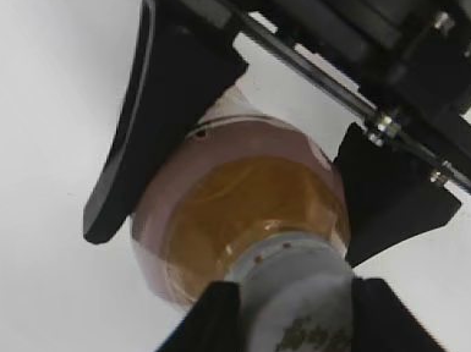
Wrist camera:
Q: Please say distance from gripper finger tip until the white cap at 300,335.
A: about 3 mm
